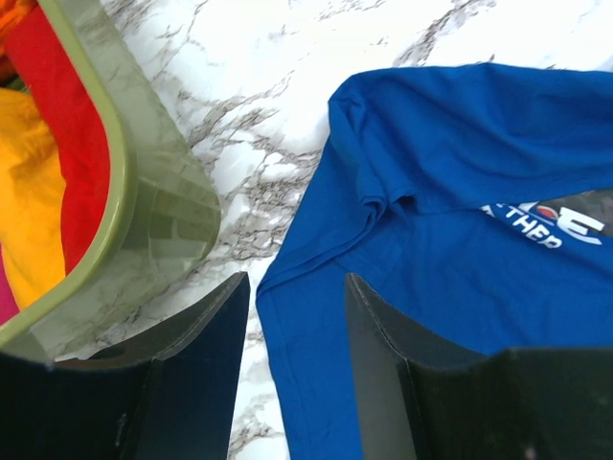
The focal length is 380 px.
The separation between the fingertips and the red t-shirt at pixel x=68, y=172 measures 26.5 centimetres.
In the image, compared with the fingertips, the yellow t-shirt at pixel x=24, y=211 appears higher.
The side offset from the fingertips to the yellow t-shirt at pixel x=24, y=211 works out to 21.6 centimetres left.
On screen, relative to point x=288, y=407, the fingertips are higher.
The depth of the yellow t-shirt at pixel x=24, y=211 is 28.9 centimetres.
